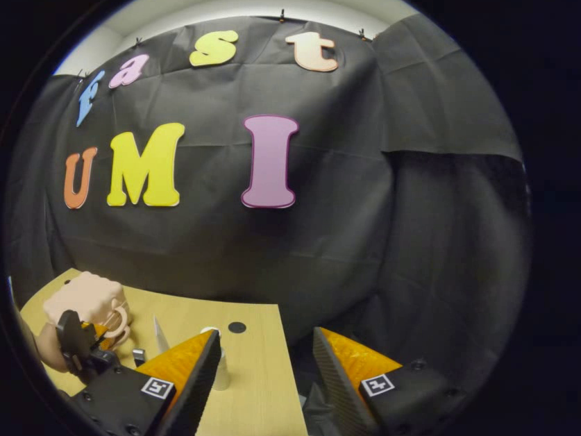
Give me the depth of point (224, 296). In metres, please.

0.754

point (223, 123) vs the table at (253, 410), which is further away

point (223, 123)

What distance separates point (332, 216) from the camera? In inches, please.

31.0

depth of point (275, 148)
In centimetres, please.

71.6

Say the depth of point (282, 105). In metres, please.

0.705

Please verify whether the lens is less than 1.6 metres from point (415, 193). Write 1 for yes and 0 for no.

1

